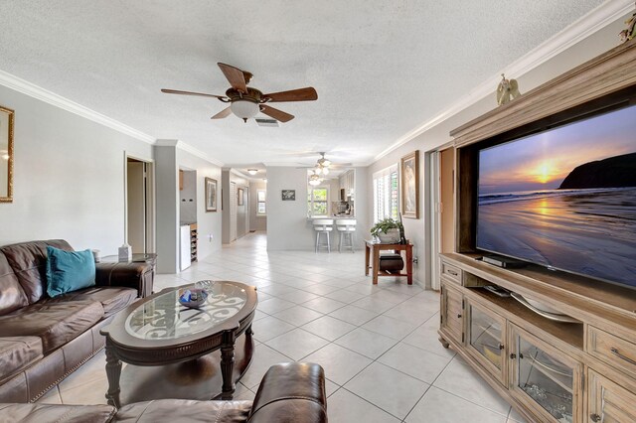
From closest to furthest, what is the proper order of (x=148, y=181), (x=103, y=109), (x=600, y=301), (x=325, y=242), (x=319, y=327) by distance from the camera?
(x=600, y=301) < (x=319, y=327) < (x=103, y=109) < (x=148, y=181) < (x=325, y=242)

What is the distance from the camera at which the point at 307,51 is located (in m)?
1.97

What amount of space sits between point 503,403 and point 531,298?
76cm

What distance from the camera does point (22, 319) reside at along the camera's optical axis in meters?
1.79

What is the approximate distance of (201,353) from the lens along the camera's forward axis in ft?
5.08

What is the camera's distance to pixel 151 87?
101 inches

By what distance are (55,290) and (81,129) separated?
2072mm

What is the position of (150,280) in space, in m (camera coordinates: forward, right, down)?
(2.99, -1.94, 0.80)

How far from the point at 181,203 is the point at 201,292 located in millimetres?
4448

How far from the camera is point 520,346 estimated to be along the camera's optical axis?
1534mm

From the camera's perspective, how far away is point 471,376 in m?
1.89

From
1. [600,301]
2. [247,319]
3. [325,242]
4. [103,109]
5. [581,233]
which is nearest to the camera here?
[600,301]

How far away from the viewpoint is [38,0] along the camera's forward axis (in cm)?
150

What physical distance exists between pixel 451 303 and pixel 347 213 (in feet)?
19.7

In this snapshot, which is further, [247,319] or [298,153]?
[298,153]

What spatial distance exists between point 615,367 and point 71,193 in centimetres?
468

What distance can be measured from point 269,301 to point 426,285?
2.32 m

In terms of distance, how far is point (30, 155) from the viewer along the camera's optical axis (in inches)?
102

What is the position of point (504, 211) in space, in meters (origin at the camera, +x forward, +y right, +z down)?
(1.92, 1.39, 0.00)

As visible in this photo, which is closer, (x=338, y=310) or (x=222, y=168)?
(x=338, y=310)

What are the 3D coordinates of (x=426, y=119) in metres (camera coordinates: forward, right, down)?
(3.53, 1.49, -1.26)

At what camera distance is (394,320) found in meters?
2.83

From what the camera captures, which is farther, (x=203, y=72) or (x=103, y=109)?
(x=103, y=109)
